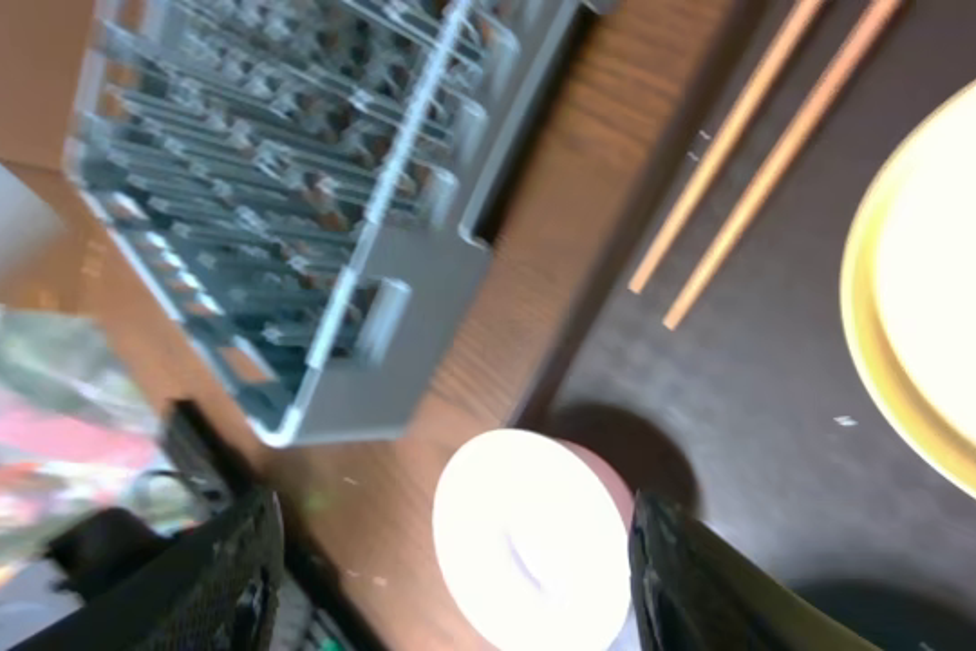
Input: how far forward along the gripper's pointing direction is the yellow plate at (937, 264) relative to the finger tips
Give it in cm.
Output: Something like 15.1 centimetres.
